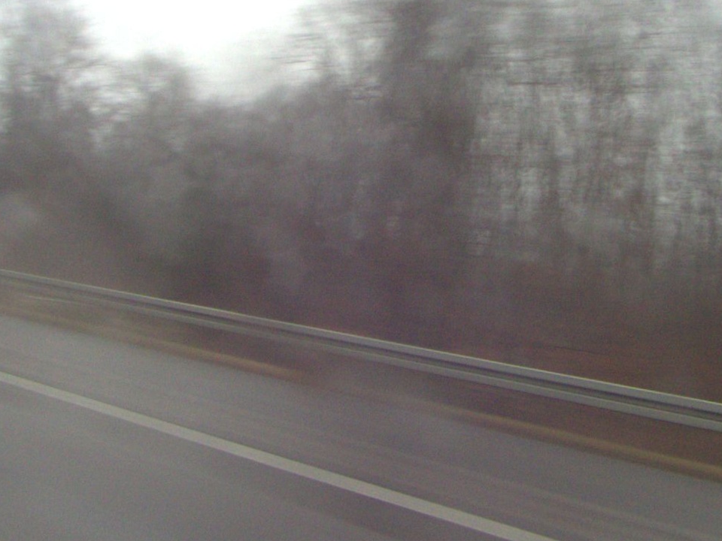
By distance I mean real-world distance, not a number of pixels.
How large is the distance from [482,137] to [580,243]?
4.78 meters

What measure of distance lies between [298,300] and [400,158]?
619 cm

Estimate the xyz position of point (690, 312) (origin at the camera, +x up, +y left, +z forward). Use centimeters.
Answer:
(-108, -884, 2012)

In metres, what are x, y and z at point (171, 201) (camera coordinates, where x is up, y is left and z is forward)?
(2.53, 7.25, 28.28)

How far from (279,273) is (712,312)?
14.0m

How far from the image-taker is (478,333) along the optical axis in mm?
23344

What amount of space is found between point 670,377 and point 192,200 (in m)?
18.0

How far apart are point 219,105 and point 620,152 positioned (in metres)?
14.2

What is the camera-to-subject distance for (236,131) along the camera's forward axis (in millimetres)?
25400

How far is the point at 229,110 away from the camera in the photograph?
25.2 m

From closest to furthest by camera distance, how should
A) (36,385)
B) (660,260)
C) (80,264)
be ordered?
1. (36,385)
2. (660,260)
3. (80,264)

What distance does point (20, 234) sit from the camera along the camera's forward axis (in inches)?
1919

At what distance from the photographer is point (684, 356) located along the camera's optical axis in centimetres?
2080

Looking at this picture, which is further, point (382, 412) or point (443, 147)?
point (443, 147)

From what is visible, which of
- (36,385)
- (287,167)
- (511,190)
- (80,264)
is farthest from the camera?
(80,264)

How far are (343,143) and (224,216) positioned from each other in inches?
192

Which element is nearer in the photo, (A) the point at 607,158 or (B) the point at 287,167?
(A) the point at 607,158

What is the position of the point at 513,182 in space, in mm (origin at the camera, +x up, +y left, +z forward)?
(2467, -4450, 21864)

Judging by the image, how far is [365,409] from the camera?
9.08 meters

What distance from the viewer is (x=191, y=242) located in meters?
28.6

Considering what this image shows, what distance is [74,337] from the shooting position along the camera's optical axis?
12.4 meters

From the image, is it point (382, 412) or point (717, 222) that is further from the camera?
point (717, 222)

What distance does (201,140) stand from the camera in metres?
24.6
